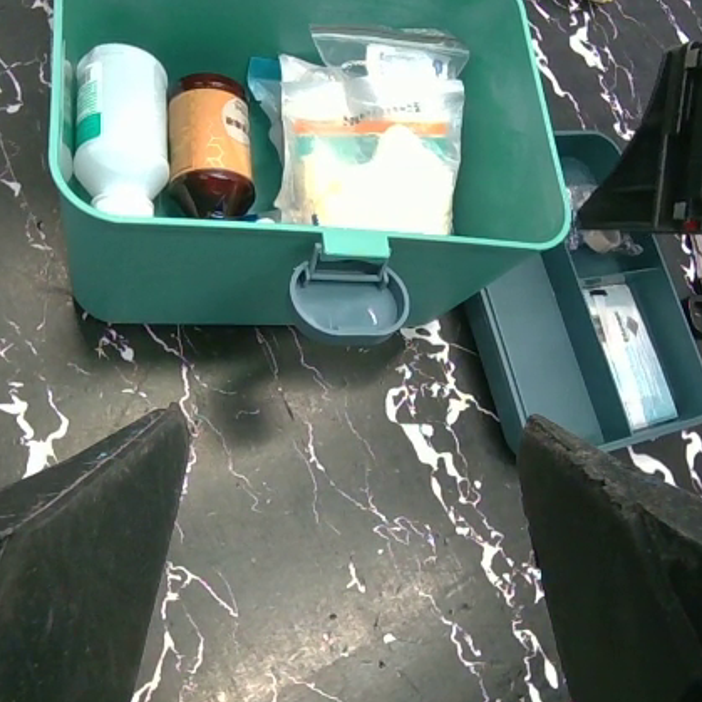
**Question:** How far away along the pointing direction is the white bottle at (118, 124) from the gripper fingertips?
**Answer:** 0.201 m

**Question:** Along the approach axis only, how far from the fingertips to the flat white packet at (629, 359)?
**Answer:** 0.196 m

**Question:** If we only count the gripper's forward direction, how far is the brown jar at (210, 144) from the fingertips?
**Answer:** 0.208 m

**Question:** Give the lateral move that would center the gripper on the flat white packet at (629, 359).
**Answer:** 0.183 m right

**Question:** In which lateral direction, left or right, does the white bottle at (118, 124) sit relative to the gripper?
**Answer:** Left

